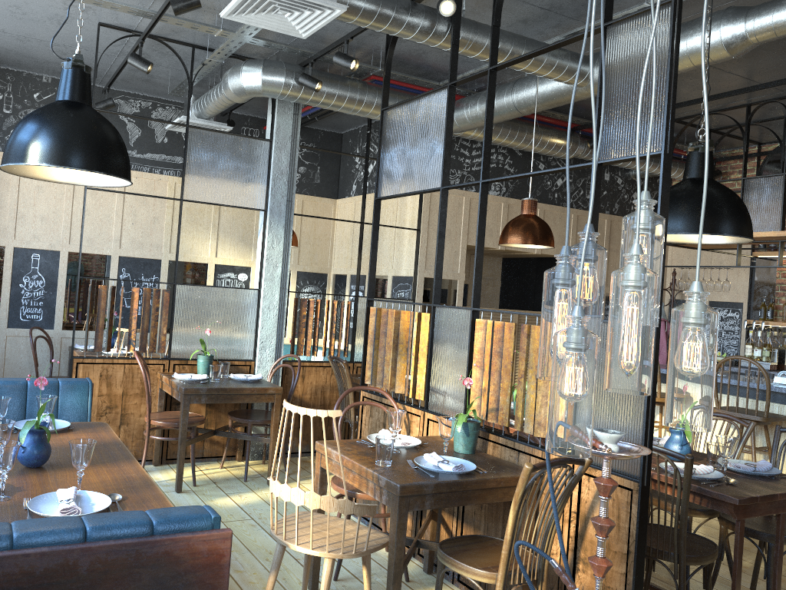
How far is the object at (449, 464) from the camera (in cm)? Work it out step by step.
Edge pixels: (414, 457), (476, 469)
Real span ≈ 27.4 cm
Apparent span = √((476 - 414)² + (469 - 457)²) = 63 px
Focal length ≈ 680 px
Depth = focal length × real span / apparent span = 680 × 27.4 / 63 = 295.7 cm
